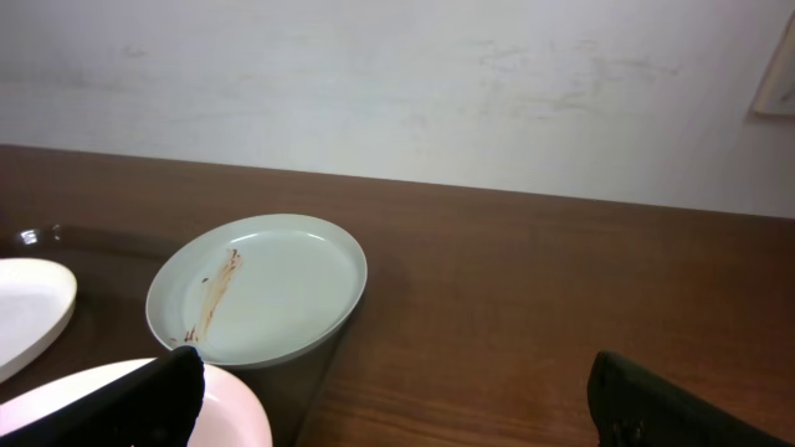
Would it be wrong to say the part of the dark brown rectangular tray at column 114, row 261 is in the left half of the picture?
(a) yes
(b) no
(b)
If this image were split down the middle into two tiles, which tile would hold the white plate at column 255, row 292, left or right?
(a) right
(b) left
(b)
